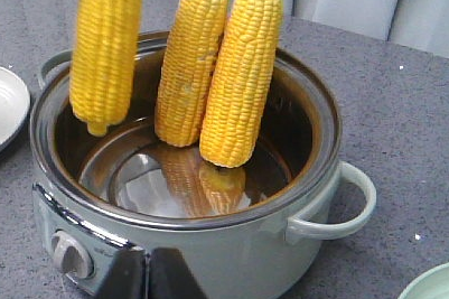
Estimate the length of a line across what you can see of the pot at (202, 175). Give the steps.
True span ≈ 24.0 cm
Endpoints: (32, 151), (376, 201)
Span in pixels = √((376 - 32)² + (201 - 151)²) = 348 px
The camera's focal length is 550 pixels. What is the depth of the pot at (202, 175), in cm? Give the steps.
Distance = focal length × true span / span in pixels = 550 × 24.0 / 348 = 37.9 cm
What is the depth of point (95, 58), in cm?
34.2
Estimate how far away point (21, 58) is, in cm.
73.5
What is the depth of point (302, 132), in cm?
45.0
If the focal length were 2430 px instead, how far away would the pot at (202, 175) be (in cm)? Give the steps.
Distance = focal length × true span / span in pixels = 2430 × 24.0 / 348 = 167.6 cm
